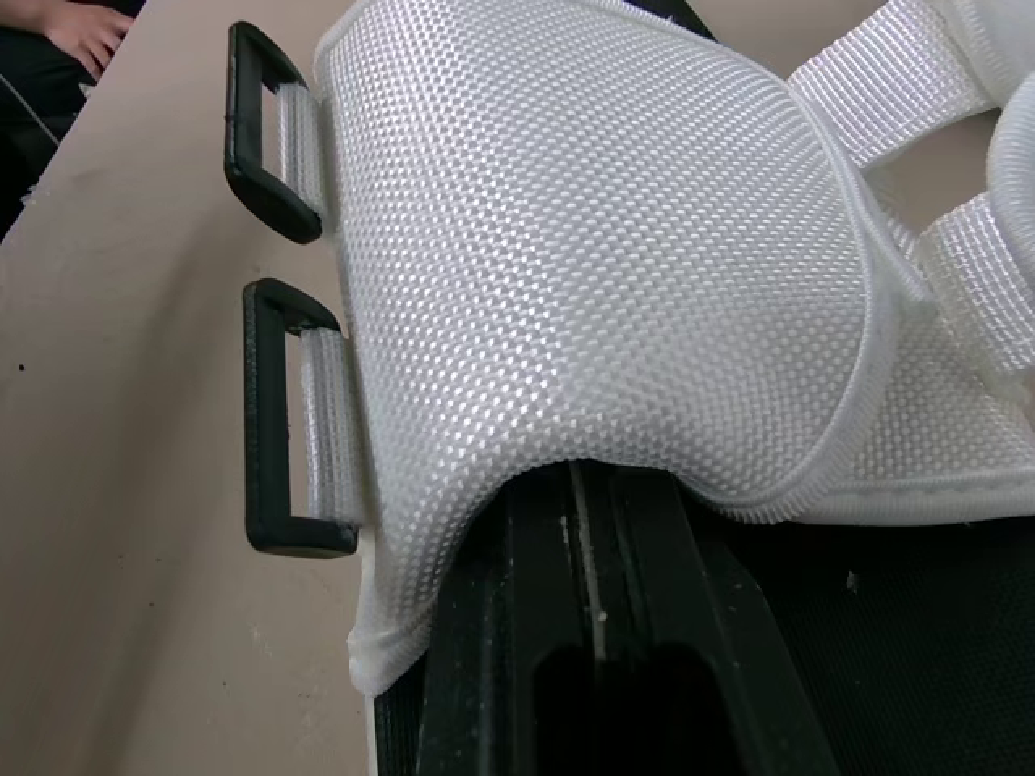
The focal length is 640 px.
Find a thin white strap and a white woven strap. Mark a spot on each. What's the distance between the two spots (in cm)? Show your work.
Thin white strap: pixel (893, 81), depth ~ 12.2 cm
White woven strap: pixel (296, 104), depth ~ 11.1 cm
Difference in the image plane ~ 11.2 cm
Depth difference = 12.2 - 11.1 = 1.1 cm
Distance = sqrt(difference in the image plane**2 + depth difference**2) = sqrt(11.2**2 + 1.1**2) = 11.3 cm
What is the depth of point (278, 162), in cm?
10.5
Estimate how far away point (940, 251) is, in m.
0.10
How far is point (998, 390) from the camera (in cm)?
9.8
